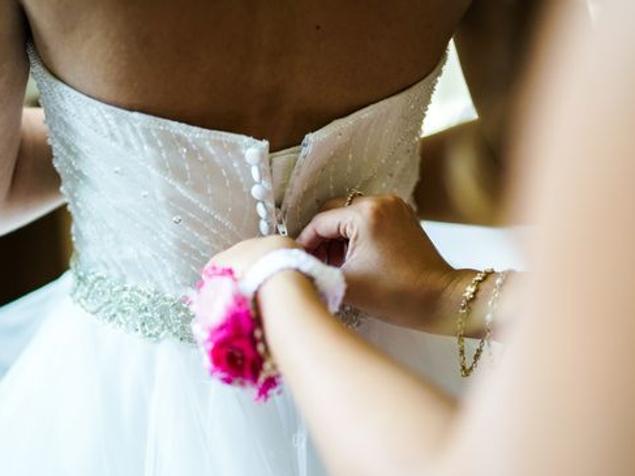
the beaded waist sash at (147, 307) span: 24.6 cm.
the thin gold bracelet at (464, 318) end-to-end length: 8.3 cm.
nearest pick (the row of white buttons on dress at (264, 193), the pink flower corsage at (231, 334)): The pink flower corsage.
the row of white buttons on dress at (264, 193) long side: 7.1 cm.
